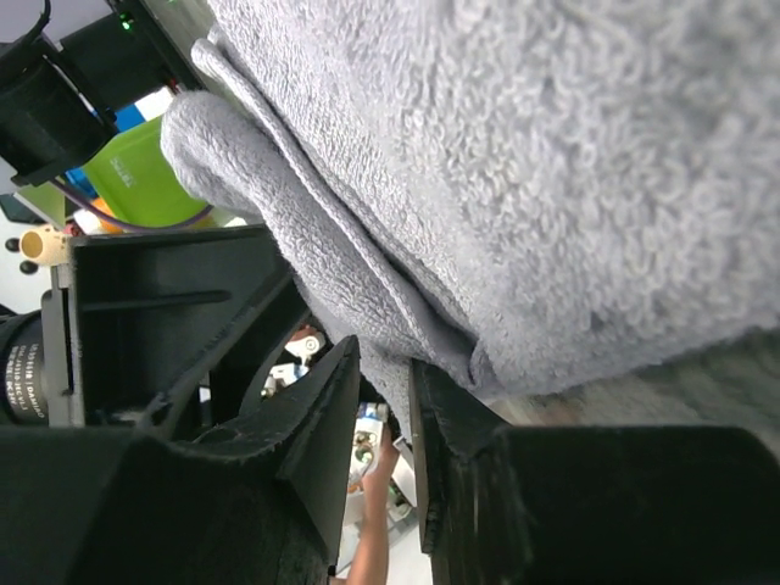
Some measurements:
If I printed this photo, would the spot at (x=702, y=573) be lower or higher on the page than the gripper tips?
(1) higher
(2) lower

2

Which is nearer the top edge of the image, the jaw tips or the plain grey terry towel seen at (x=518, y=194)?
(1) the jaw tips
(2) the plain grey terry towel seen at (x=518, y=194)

2

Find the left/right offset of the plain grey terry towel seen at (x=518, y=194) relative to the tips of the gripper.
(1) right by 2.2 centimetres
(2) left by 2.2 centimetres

1

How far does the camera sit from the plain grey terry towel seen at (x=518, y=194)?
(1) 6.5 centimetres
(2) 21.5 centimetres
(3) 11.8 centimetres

1

